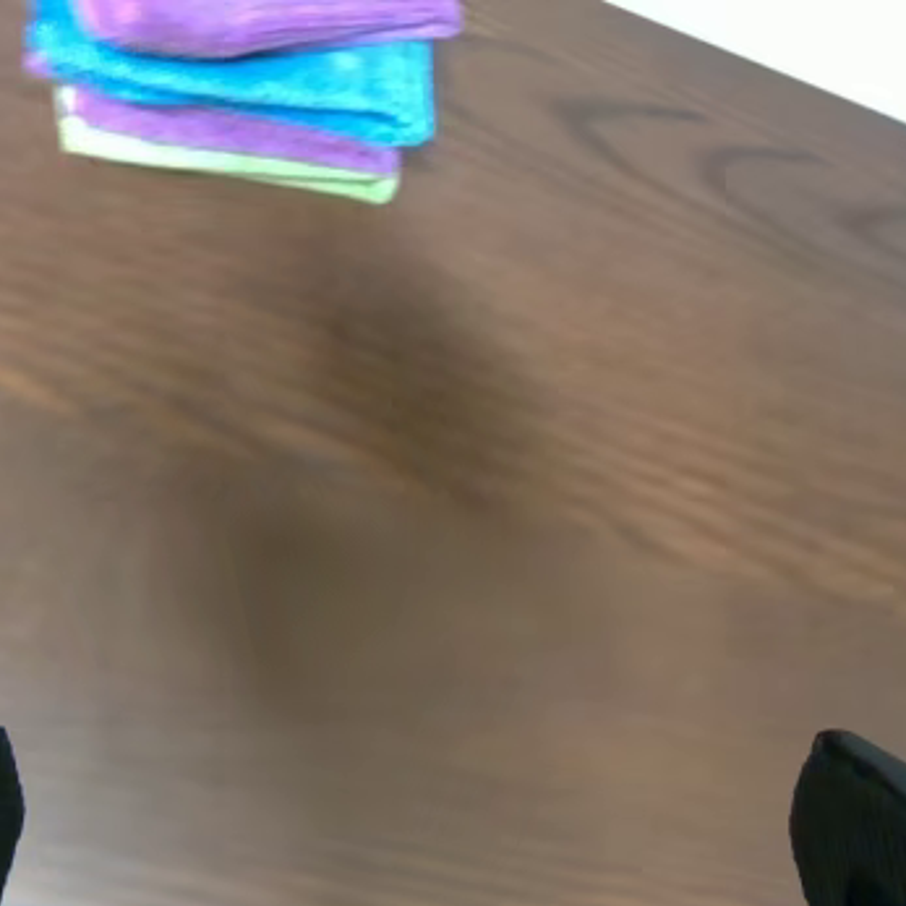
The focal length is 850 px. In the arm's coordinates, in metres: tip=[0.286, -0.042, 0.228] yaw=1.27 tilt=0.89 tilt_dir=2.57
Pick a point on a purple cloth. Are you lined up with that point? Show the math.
Purple cloth: pixel (191, 126)
Going straight down, the gripper lands at: (191, 800)
Offset right in the picture: about -0.030 m
Offset up in the picture: about 0.268 m
Picture right, in the arm's axes = (cos(yaw), sin(yaw)) = (cos(1.27), sin(1.27)) = (0.296, 0.955)
Picture up, in the arm's axes = (-sin(yaw), cos(yaw)) = (-0.955, 0.296)
Move = offset right * picture right + offset up * picture up = -0.030 * (0.296, 0.955) + 0.268 * (-0.955, 0.296) = (-0.265, 0.051) m
Goal = tip + move = (0.286, -0.042) + (-0.265, 0.051) = (0.021, 0.009) m
Length of the move = sqrt((-0.265)^2 + 0.051^2) = 0.270 m
Lined up (within 0.02 m)? 0.270 >= 0.02, so no
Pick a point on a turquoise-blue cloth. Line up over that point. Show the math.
Turquoise-blue cloth: pixel (353, 92)
Going straight down, the gripper lands at: (191, 800)
Offset right in the picture: about 0.032 m
Offset up in the picture: about 0.271 m
Picture right, in the arm's axes = (cos(yaw), sin(yaw)) = (cos(1.27), sin(1.27)) = (0.296, 0.955)
Picture up, in the arm's axes = (-sin(yaw), cos(yaw)) = (-0.955, 0.296)
Move = offset right * picture right + offset up * picture up = 0.032 * (0.296, 0.955) + 0.271 * (-0.955, 0.296) = (-0.249, 0.111) m
Goal = tip + move = (0.286, -0.042) + (-0.249, 0.111) = (0.037, 0.069) m
Length of the move = sqrt((-0.249)^2 + 0.111^2) = 0.273 m
Lined up before the move (within 0.02 m)? 0.273 >= 0.02, so no
